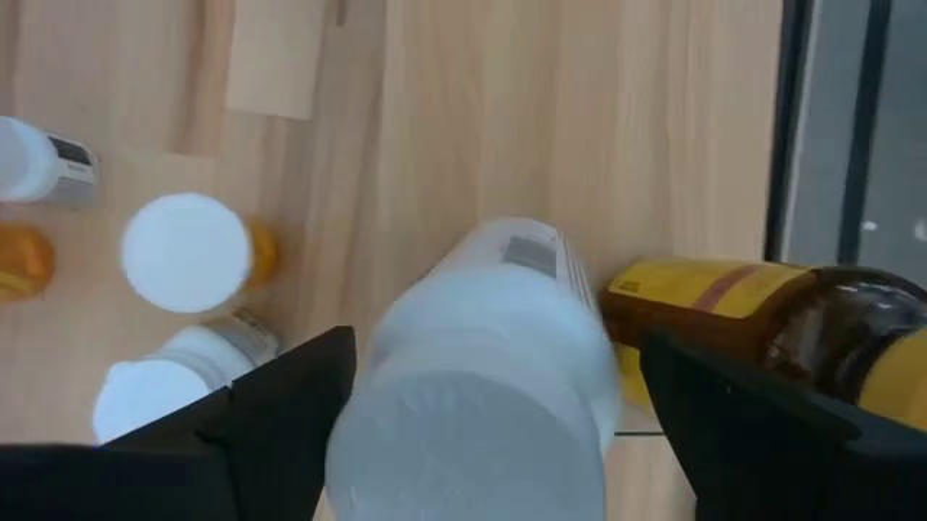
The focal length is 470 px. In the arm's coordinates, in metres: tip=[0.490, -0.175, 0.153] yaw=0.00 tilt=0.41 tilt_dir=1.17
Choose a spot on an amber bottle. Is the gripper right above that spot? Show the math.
Amber bottle: pixel (752, 313)
Where the gripper would land: (505, 344)
Gap right in the image ≈ 0.078 m
Gap up in the image ≈ 0.005 m
Image right, in the arm's axes = (cos(yaw), sin(yaw)) = (cos(0.00), sin(0.00)) = (1.000, 0.000)
Image up, in the arm's axes = (-sin(yaw), cos(yaw)) = (0.000, 1.000)
Move = gap right × image right + gap up × image up = 0.078 × (1.000, 0.000) + 0.005 × (0.000, 1.000) = (0.078, 0.005) m
Target = tip + move = (0.490, -0.175) + (0.078, 0.005) = (0.568, -0.170) m
Length of the move = √(0.078² + 0.005²) = 0.078 m
Lined up (within 0.02 m)? 0.078 ≥ 0.02, so no
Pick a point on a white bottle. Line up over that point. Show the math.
White bottle: pixel (484, 391)
Where the gripper would land: (505, 344)
Gap right in the image ≈ -0.014 m
Gap up in the image ≈ -0.001 m
Image right, in the arm's axes = (cos(yaw), sin(yaw)) = (cos(0.00), sin(0.00)) = (1.000, 0.000)
Image up, in the arm's axes = (-sin(yaw), cos(yaw)) = (0.000, 1.000)
Move = gap right × image right + gap up × image up = -0.014 × (1.000, 0.000) + (-0.001) × (0.000, 1.000) = (-0.014, -0.001) m
Target = tip + move = (0.490, -0.175) + (-0.014, -0.001) = (0.476, -0.176) m
Length of the move = √((-0.014)² + (-0.001)²) = 0.014 m
Lined up to begin with (within 0.02 m)? 0.014 < 0.02, so yes
